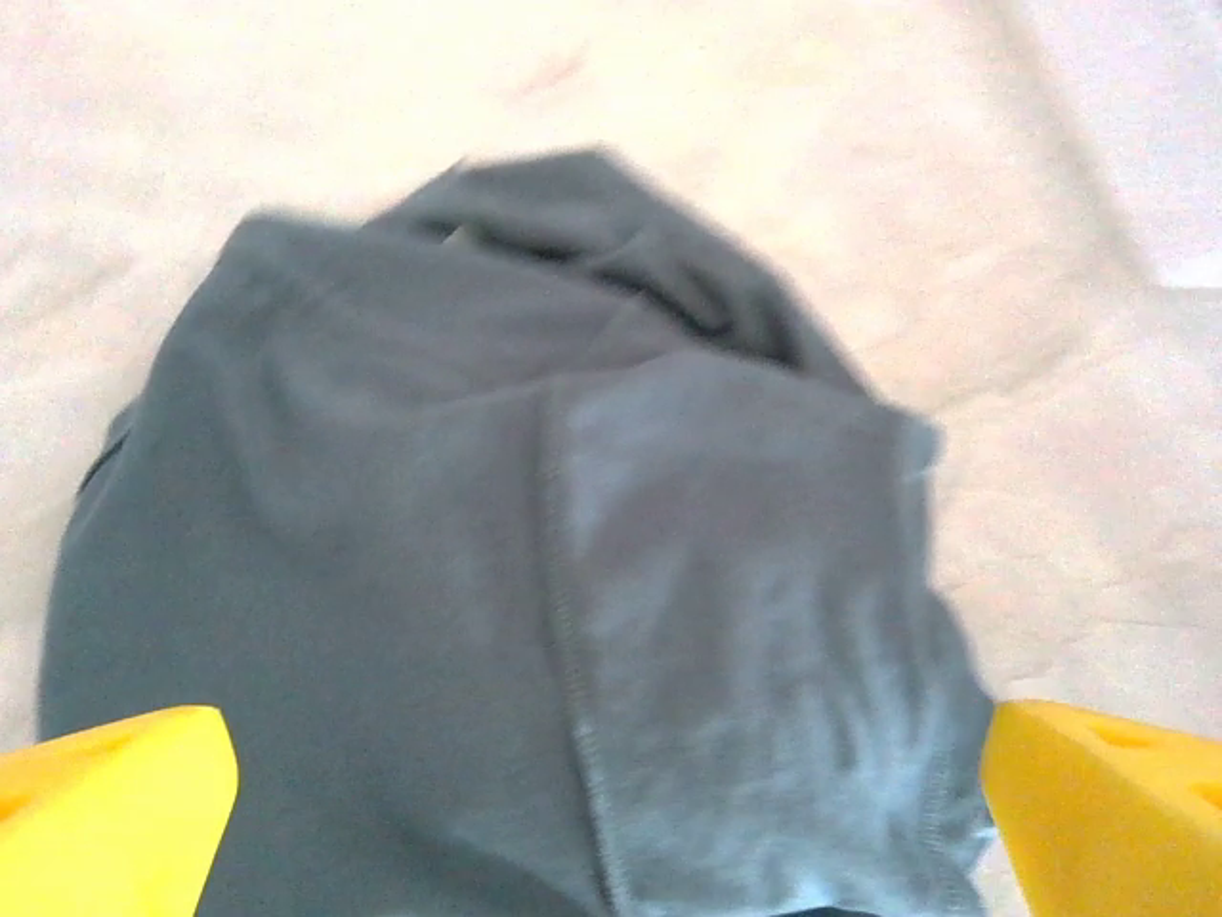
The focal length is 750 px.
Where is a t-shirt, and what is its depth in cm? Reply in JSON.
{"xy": [478, 574], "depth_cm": 19.4}
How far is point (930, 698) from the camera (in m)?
0.247
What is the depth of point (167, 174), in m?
0.279
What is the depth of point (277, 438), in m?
0.210
